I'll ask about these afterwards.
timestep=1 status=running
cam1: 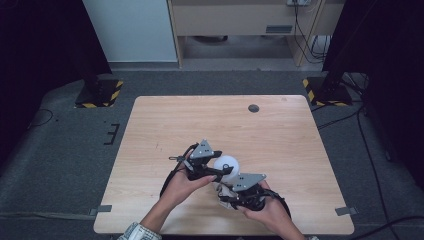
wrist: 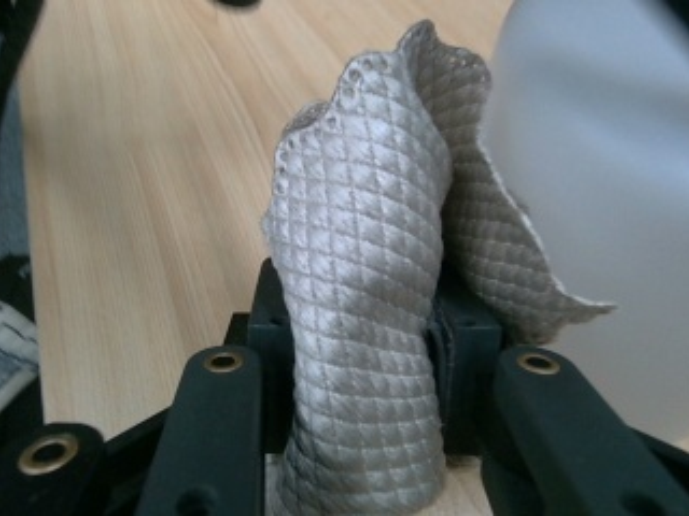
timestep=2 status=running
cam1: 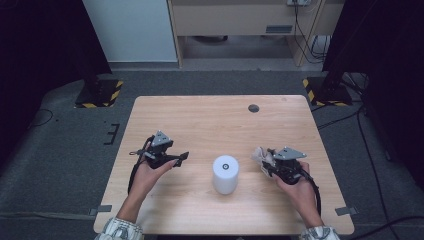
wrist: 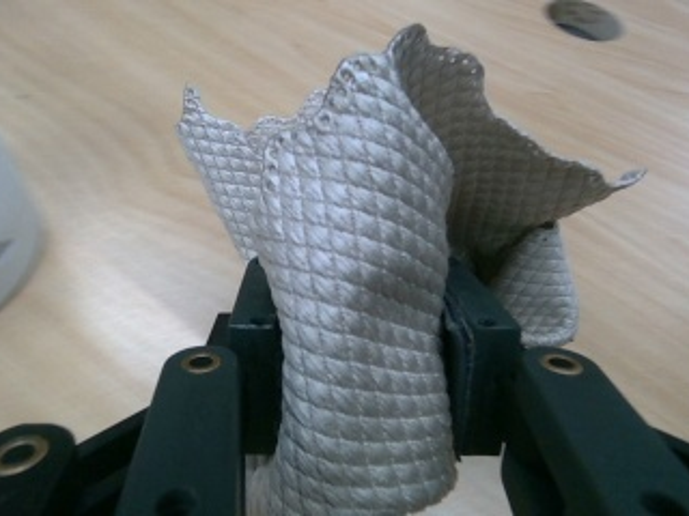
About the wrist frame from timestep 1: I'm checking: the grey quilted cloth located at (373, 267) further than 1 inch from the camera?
yes
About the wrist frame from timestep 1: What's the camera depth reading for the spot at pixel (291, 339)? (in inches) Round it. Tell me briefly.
3 inches.
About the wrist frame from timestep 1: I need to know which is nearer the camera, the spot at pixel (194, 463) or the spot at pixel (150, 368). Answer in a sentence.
Pretty sure it's the spot at pixel (194, 463).
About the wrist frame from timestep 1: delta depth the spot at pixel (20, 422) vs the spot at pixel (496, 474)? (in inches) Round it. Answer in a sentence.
My estimate is 5 inches.
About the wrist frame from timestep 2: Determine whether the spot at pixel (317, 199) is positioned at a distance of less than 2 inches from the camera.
no
